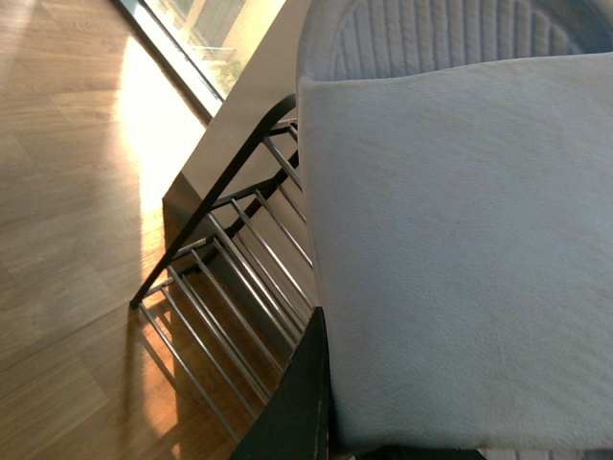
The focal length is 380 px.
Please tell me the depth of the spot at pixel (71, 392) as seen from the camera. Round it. 54 cm.
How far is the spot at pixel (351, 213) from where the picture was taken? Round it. 8 cm.
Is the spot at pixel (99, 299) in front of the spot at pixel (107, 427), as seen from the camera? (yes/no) No.
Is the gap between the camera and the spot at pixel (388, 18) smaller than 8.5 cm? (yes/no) No.
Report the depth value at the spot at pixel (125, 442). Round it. 55 cm.
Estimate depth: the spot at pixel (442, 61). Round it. 11 cm.
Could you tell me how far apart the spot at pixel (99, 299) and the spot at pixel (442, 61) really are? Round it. 68 cm.
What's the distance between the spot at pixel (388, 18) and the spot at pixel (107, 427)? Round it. 63 cm.
